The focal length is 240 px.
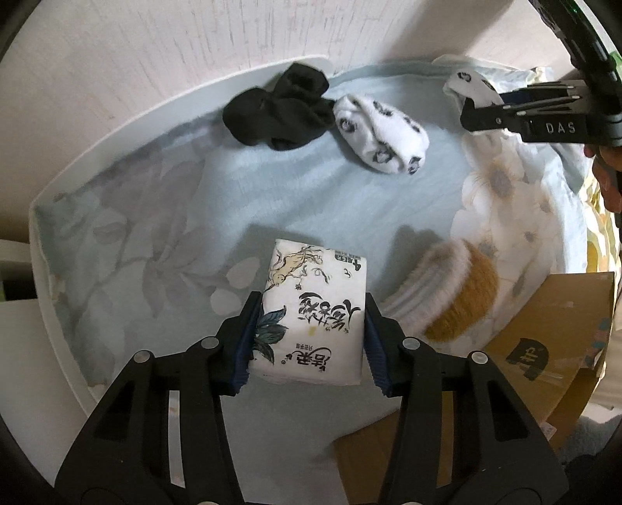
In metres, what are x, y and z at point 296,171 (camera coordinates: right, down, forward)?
(-0.008, -0.052, 0.148)

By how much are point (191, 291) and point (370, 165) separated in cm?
14.1

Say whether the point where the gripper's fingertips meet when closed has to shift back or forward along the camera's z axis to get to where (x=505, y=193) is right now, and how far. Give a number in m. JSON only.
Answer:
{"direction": "forward", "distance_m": 0.043}

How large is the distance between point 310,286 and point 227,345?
1.75 inches

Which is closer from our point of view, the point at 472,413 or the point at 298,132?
the point at 472,413

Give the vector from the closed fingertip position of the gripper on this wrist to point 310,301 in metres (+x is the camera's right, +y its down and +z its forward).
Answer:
(0.000, -0.013, -0.027)

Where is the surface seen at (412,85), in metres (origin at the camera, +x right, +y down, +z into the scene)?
(0.097, -0.157, 0.170)

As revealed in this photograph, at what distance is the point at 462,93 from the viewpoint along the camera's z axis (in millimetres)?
145

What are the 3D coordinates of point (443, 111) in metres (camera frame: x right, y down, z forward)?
(0.125, -0.131, 0.171)

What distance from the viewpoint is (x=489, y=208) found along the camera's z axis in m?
0.169

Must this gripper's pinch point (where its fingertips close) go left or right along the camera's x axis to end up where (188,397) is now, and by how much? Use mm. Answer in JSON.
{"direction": "left", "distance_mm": 35}

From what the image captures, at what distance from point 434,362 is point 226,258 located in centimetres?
12.0

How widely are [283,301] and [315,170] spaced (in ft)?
0.294

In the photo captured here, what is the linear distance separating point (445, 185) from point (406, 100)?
0.275 ft

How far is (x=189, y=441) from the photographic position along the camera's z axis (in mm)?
40

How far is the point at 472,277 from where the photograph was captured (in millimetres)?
117

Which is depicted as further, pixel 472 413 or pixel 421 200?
pixel 421 200

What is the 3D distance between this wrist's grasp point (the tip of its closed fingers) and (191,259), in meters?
0.079

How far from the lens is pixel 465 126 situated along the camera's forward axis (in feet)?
0.503

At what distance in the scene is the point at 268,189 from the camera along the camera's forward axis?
144 millimetres

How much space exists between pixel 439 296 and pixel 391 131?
10.4 centimetres

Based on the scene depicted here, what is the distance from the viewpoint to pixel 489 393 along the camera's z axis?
5.4 cm

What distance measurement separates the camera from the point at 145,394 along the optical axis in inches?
2.05

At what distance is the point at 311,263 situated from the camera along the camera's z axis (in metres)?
0.111
